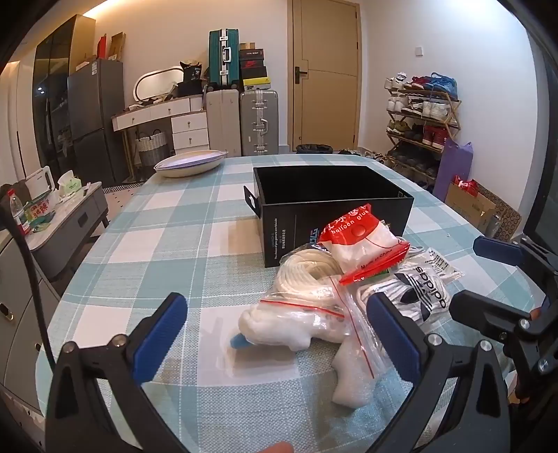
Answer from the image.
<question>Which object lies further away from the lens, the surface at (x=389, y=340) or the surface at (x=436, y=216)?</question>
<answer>surface at (x=436, y=216)</answer>
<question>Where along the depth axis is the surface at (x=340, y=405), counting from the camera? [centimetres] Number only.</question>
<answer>10.6</answer>
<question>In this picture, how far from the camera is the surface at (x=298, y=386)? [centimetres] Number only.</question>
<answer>12.2</answer>
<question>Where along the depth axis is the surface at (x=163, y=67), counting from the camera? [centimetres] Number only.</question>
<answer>155.5</answer>
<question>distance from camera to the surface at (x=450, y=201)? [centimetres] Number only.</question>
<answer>101.4</answer>
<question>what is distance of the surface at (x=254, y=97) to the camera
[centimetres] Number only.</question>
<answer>163.1</answer>
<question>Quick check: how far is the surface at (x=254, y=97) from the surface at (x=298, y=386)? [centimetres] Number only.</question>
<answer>200.4</answer>
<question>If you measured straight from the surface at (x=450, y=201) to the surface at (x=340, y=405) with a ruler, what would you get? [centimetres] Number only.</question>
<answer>142.2</answer>
